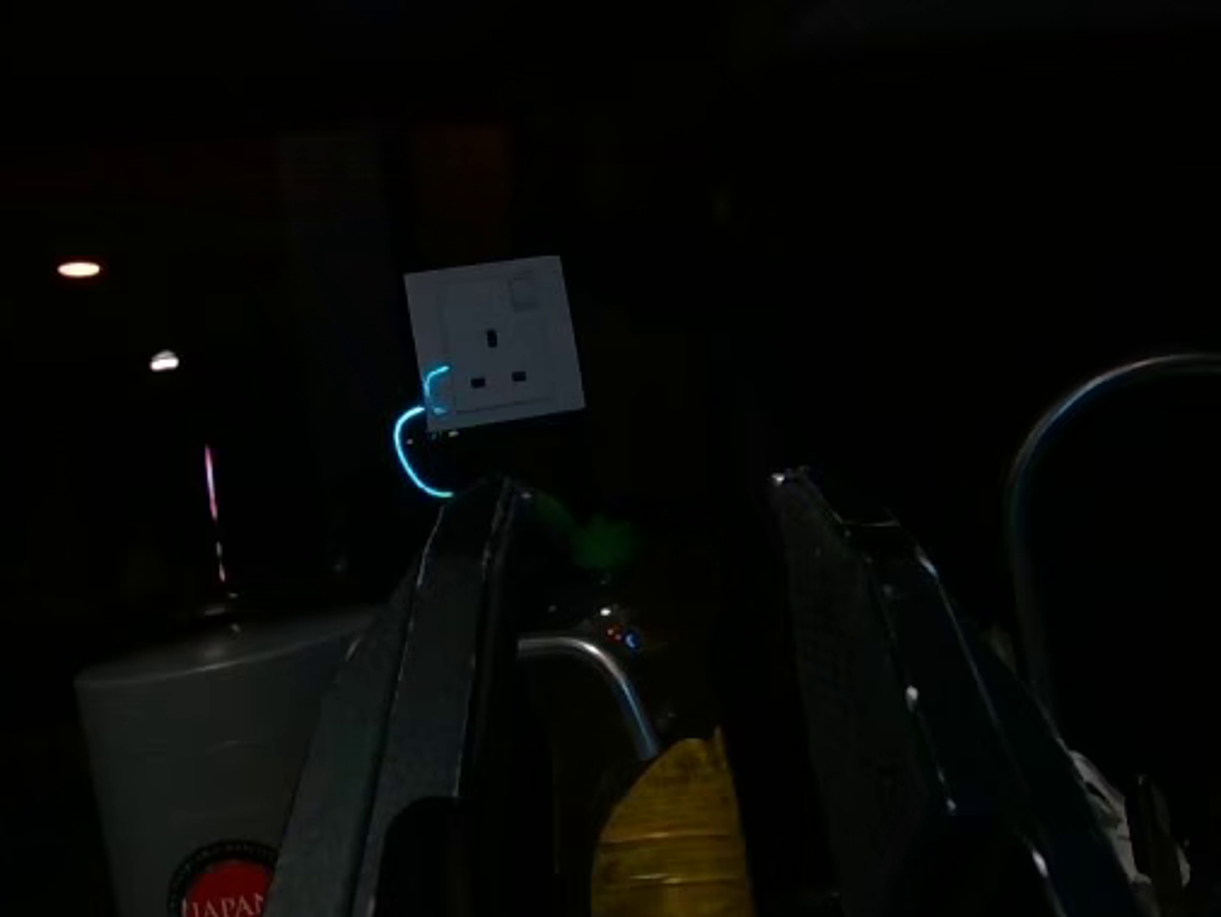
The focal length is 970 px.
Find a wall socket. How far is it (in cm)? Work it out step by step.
Location: (491, 322)
Endpoints: (418, 354), (570, 329)
Size in the image = √((570 − 418)² + (354 − 329)²) = 154 px
Physical size ≈ 8.2 cm
Distance from the camera = focal length × physical size / size in the image = 970 × 8.2 / 154 = 51.6 cm
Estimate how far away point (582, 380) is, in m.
0.524
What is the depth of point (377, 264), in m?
0.517
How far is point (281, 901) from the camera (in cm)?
6.2
